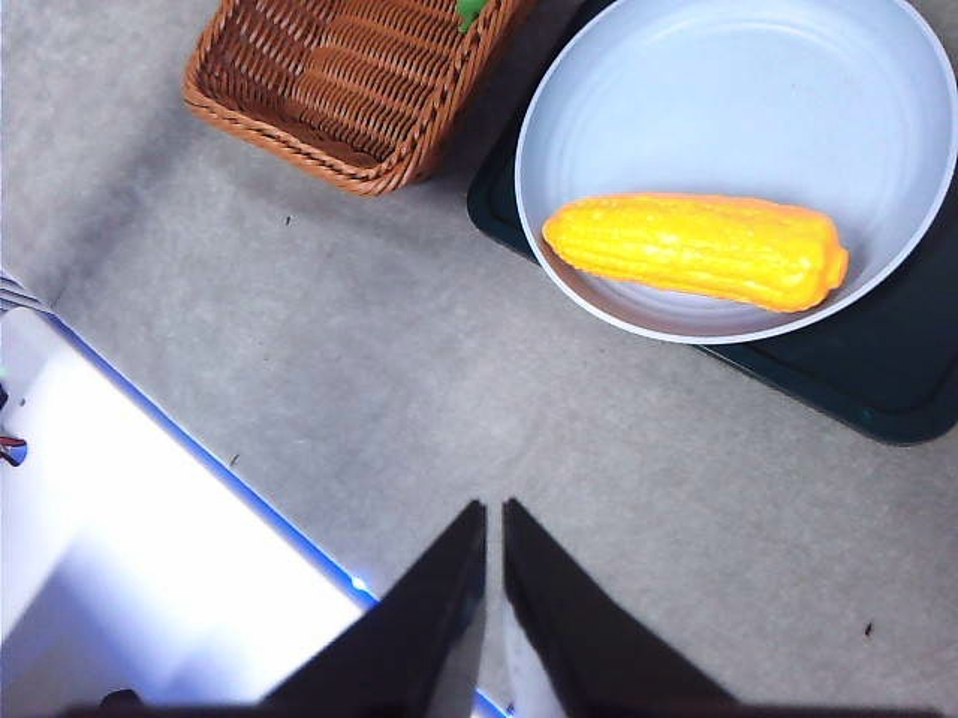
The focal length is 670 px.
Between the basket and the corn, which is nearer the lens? the corn
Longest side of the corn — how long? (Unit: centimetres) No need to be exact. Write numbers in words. thirteen centimetres
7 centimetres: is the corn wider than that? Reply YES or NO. NO
